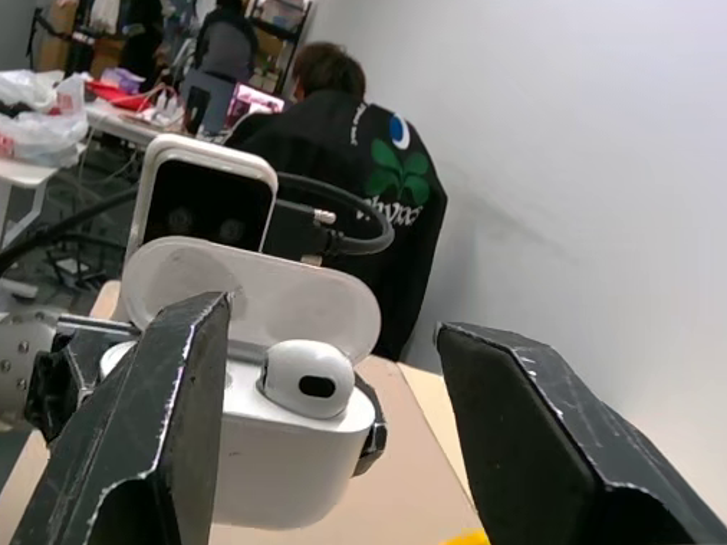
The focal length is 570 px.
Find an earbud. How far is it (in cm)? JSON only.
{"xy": [308, 376], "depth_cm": 13.9}
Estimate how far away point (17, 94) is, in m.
1.431
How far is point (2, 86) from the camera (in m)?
1.397
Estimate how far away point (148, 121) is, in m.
2.059
